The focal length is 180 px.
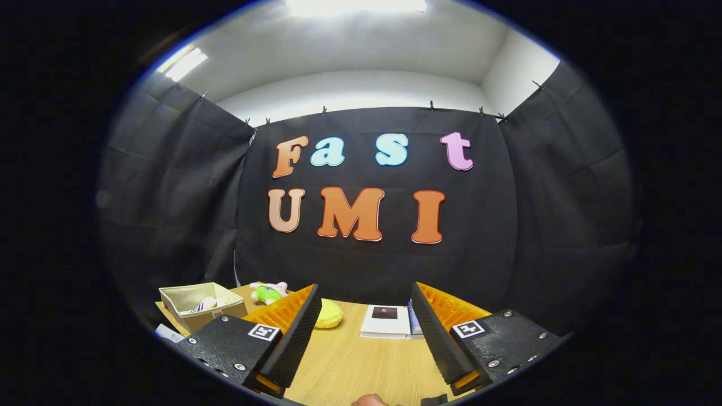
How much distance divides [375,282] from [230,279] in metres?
1.092

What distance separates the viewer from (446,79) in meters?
1.626

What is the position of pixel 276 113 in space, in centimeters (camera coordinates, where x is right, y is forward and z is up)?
(-112.9, 179.6, 138.7)

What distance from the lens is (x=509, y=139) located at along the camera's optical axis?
0.958 m

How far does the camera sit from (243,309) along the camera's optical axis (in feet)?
1.317

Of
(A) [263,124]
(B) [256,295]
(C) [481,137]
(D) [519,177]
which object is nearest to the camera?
(B) [256,295]

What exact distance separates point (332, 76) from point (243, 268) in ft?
9.039

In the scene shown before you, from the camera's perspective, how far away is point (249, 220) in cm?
116.8

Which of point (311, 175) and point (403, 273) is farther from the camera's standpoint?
point (311, 175)

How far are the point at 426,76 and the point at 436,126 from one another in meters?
1.449

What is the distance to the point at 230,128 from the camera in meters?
1.113

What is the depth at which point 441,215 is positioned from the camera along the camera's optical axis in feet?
3.114

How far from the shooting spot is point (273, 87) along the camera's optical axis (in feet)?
6.675

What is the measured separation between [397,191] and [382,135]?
461 mm

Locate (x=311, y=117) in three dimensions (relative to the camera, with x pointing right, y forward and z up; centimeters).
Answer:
(-46.2, 130.3, 88.0)

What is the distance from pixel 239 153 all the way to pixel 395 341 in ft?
5.856

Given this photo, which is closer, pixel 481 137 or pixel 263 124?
pixel 481 137

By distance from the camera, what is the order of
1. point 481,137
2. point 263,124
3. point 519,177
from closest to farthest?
1. point 519,177
2. point 481,137
3. point 263,124

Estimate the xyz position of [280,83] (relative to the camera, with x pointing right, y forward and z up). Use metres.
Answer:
(-1.405, 2.039, 2.359)

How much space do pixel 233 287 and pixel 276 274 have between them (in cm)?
47.3

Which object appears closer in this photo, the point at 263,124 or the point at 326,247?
the point at 326,247

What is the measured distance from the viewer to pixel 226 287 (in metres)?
0.967

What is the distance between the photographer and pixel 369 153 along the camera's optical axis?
1099 mm
